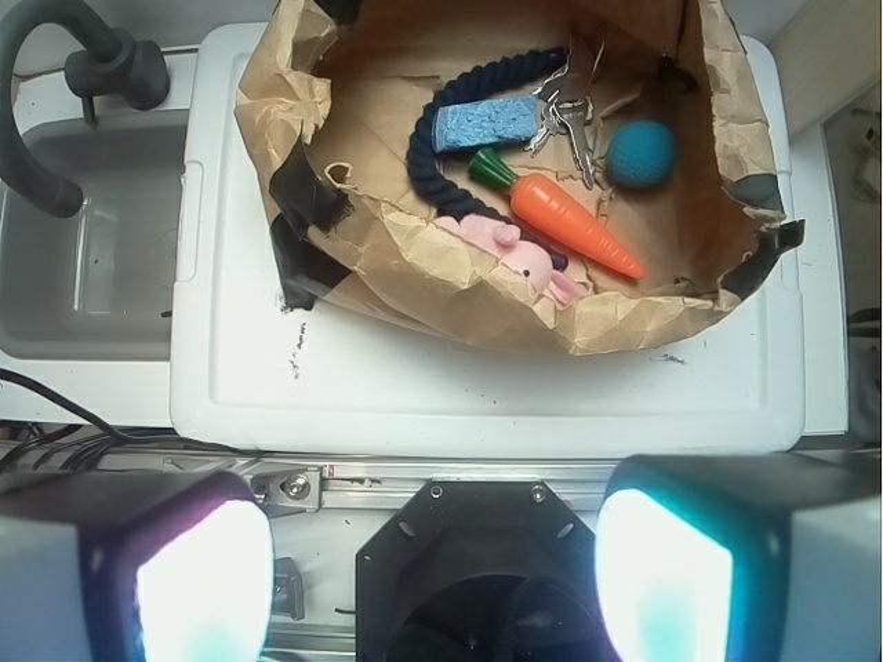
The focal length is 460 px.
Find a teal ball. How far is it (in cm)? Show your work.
Position in the image: (642, 153)
Opposite edges: (606, 155), (675, 155)
Apparent span = 675 - 606 = 69 px
Actual span ~ 4.1 cm
Distance = focal length * actual span / apparent span = 460 * 4.1 / 69 = 27.3 cm
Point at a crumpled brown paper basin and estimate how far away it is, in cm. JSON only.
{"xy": [414, 264], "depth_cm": 17.8}
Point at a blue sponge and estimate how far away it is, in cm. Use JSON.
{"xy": [484, 124], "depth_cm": 27.4}
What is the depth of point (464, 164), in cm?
29.4
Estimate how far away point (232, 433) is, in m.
0.291
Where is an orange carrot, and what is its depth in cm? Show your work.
Position in the image: (574, 229)
Opposite edges: (477, 152), (637, 279)
Apparent span = sqrt((637 - 477)**2 + (279 - 152)**2) = 204 px
Actual span ~ 12.6 cm
Distance = focal length * actual span / apparent span = 460 * 12.6 / 204 = 28.4 cm
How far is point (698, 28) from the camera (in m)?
0.193
